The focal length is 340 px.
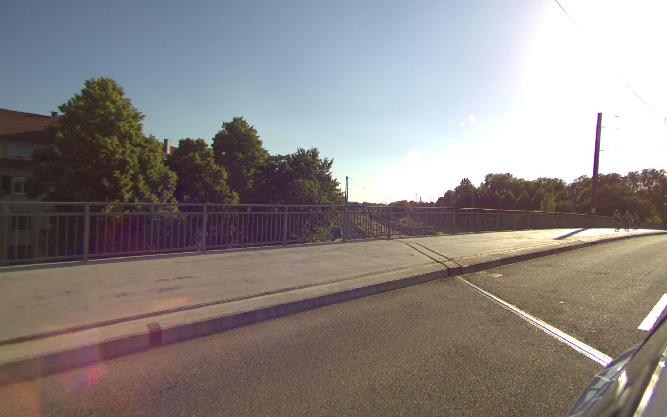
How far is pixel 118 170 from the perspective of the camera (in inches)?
1016

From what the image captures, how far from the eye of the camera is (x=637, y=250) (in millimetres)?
13012

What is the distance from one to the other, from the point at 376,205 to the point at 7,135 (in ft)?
125

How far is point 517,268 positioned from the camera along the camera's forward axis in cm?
846

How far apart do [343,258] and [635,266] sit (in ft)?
25.9

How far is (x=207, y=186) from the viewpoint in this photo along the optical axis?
39390 mm

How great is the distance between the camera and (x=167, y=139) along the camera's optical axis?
50687 mm

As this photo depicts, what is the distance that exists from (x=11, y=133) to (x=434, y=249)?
40.9 metres

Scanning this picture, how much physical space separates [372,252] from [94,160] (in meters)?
25.6

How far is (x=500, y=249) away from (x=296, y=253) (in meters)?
6.27

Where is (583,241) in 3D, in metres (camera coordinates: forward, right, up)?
(14.17, 10.44, -1.47)

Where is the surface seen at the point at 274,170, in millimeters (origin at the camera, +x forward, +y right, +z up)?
(33955, -5392, 3265)

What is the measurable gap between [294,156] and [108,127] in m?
17.2

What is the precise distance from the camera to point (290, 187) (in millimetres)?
35350

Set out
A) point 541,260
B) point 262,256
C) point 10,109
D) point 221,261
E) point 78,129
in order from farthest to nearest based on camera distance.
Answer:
point 10,109 → point 78,129 → point 541,260 → point 262,256 → point 221,261

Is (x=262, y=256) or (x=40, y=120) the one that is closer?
(x=262, y=256)

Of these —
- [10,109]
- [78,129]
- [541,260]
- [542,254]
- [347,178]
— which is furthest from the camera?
[347,178]

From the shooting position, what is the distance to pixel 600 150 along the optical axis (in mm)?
34659

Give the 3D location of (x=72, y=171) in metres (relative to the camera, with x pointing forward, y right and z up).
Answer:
(24.47, -18.22, 2.22)

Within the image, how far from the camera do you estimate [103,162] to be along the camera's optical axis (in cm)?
2672

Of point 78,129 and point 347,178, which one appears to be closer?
point 78,129

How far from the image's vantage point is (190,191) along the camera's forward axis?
37766 millimetres

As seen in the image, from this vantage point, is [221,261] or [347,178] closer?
[221,261]
